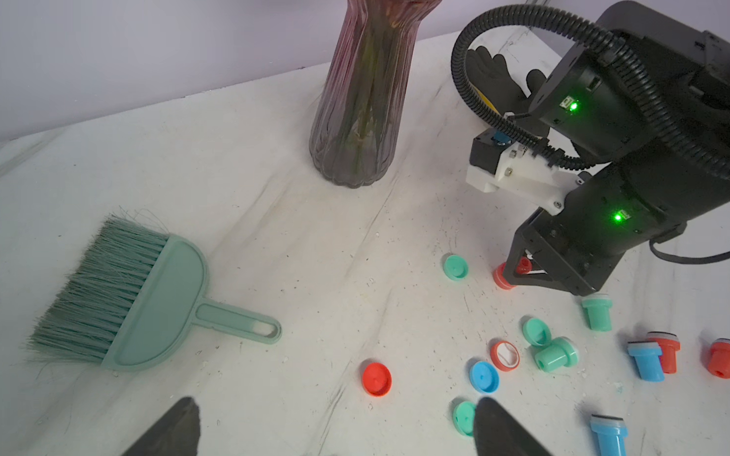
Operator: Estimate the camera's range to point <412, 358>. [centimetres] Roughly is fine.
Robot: 32 cm
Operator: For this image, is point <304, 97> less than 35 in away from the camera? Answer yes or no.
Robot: yes
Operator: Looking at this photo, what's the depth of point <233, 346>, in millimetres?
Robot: 290 mm
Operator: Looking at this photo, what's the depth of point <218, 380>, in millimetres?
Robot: 275 mm
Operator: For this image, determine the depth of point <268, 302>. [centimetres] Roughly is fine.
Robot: 32 cm
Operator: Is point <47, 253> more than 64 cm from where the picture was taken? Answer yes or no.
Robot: no
